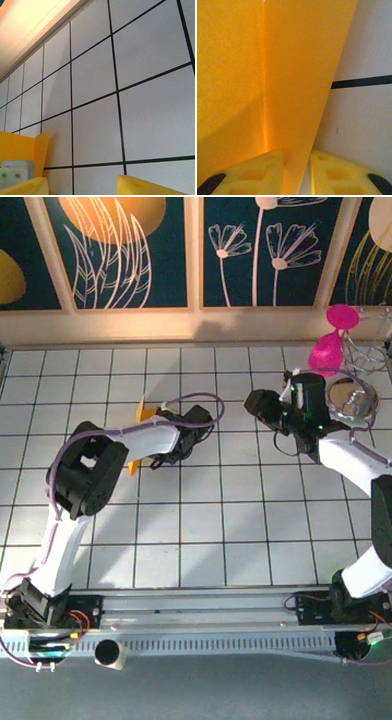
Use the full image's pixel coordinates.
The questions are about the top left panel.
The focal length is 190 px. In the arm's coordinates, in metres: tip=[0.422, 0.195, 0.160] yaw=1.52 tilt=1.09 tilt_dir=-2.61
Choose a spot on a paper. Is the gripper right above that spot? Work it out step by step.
Paper: pixel (22, 148)
Spot straight below the gripper: (188, 185)
Gap right in the picture ≈ -0.275 m
Gap up in the picture ≈ 0.076 m
Picture right, in the arm's axes = (cos(yaw), sin(yaw)) = (cos(1.52), sin(1.52)) = (0.051, 0.999)
Picture up, in the arm's axes = (-sin(yaw), cos(yaw)) = (-0.999, 0.051)
Move = gap right × picture right + gap up × picture up = -0.275 × (0.051, 0.999) + 0.076 × (-0.999, 0.051) = (-0.090, -0.271) m
Goal = tip + move = (0.422, 0.195) + (-0.090, -0.271) = (0.332, -0.076) m
Distance to move = √((-0.090)² + (-0.271)²) = 0.286 m
Lined up (within 0.02 m)? 0.286 ≥ 0.02, so no
